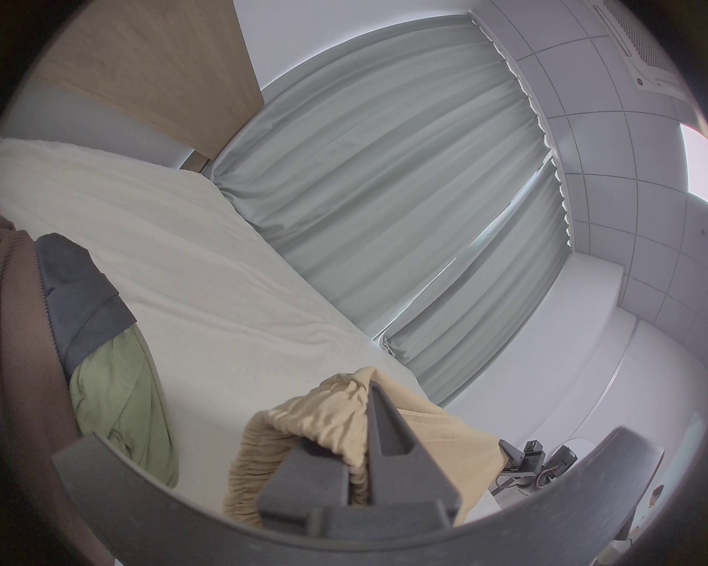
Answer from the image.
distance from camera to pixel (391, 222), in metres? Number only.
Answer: 1.056
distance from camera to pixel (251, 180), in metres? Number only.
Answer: 0.816
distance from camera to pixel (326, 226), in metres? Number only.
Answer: 1.004
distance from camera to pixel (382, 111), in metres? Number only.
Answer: 0.824
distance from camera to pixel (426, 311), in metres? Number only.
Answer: 1.340
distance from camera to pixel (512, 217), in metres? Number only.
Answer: 1.256
